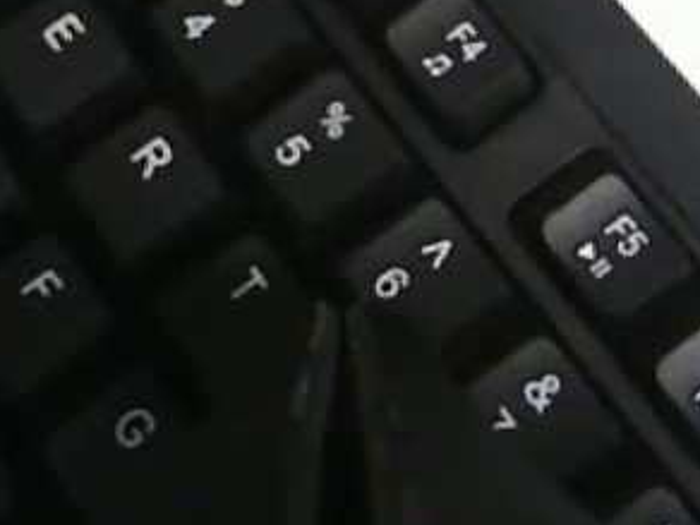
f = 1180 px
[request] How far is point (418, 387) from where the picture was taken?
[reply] Looks like 4 inches.
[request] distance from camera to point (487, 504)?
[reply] Roughly 3 inches from the viewpoint.
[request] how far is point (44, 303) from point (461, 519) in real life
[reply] Somewhere around 3 inches.
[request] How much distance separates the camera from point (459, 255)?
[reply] Point (459, 255) sits about 5 inches away.
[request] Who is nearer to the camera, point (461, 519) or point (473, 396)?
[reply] Point (461, 519) is closest.
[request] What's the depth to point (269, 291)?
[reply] It's roughly 5 inches from the lens.
